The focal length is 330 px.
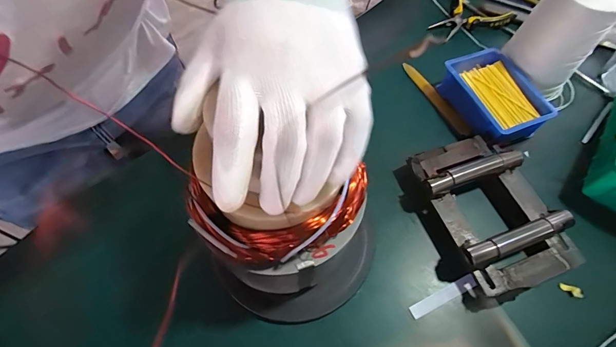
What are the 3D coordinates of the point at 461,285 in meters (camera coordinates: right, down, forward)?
(0.183, 0.134, 0.401)

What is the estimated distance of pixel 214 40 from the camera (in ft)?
0.672

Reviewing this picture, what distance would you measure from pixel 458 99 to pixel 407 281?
32.2 cm

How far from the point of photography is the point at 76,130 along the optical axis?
1.299 ft

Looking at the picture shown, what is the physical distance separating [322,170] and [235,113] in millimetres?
57

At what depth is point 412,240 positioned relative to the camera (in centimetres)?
43.4

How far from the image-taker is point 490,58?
51.9cm

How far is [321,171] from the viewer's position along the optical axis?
0.621 feet

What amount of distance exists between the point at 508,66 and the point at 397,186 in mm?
263

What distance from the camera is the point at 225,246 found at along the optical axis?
25.4 centimetres

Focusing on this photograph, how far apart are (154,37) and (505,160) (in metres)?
0.467

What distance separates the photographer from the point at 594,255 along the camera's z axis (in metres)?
0.413

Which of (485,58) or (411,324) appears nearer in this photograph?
(411,324)

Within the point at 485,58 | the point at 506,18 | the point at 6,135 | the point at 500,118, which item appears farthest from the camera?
the point at 506,18

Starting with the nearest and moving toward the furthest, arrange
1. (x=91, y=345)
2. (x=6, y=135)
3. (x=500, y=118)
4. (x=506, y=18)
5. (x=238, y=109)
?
(x=238, y=109)
(x=6, y=135)
(x=91, y=345)
(x=500, y=118)
(x=506, y=18)

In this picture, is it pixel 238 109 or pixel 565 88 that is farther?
pixel 565 88

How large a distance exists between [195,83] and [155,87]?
33.5 cm

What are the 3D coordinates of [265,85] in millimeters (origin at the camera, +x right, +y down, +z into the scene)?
(-22, -45, 171)

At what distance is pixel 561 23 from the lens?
0.438m

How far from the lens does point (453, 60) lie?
1.665 feet

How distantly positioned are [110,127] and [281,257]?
356 mm

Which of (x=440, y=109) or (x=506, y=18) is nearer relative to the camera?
(x=440, y=109)

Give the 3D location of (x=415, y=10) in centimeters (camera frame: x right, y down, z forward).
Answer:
(21.6, -32.9, 67.5)
